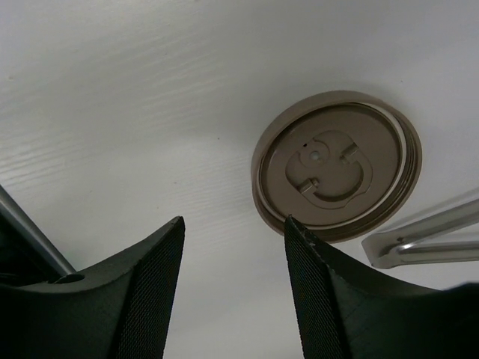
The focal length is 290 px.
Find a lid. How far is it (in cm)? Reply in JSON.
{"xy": [337, 161], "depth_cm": 20.4}
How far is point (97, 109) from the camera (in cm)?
18.4
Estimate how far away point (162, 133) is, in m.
0.20
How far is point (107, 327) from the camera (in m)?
0.06
